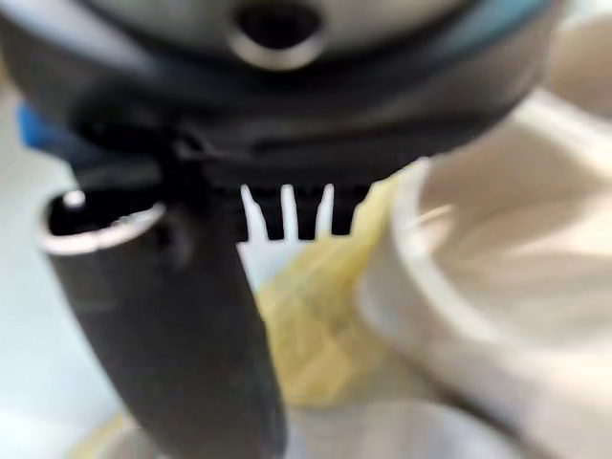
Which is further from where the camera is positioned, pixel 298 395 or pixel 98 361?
pixel 298 395

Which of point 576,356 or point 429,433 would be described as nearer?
point 576,356

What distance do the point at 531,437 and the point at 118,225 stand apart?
16.0 cm

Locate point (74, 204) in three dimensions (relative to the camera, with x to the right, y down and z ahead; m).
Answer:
(-0.050, -0.007, 0.063)

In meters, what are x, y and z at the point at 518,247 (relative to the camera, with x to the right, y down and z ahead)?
(0.108, 0.005, 0.146)

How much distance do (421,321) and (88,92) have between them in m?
0.140

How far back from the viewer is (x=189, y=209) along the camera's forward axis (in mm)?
61

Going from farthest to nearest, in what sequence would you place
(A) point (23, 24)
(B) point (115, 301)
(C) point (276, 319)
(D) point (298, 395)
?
1. (C) point (276, 319)
2. (D) point (298, 395)
3. (B) point (115, 301)
4. (A) point (23, 24)

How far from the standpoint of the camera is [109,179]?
60 mm

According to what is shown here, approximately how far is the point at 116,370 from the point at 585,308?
0.539ft

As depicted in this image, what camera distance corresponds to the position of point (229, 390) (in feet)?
0.274

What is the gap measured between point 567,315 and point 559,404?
0.114 ft

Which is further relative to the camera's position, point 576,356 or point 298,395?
point 298,395

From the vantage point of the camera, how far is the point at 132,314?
0.200ft

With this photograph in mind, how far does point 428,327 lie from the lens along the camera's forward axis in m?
0.132

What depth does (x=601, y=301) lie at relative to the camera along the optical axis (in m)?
0.113

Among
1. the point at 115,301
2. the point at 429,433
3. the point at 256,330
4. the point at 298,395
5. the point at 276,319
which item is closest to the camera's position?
the point at 115,301

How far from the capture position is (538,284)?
0.133 meters

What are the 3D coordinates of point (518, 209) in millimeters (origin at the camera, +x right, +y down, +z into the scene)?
(118, -15, 159)

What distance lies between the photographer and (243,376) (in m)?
0.086

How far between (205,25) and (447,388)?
0.159 meters

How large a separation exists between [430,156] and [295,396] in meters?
0.201

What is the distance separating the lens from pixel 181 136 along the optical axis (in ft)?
0.171
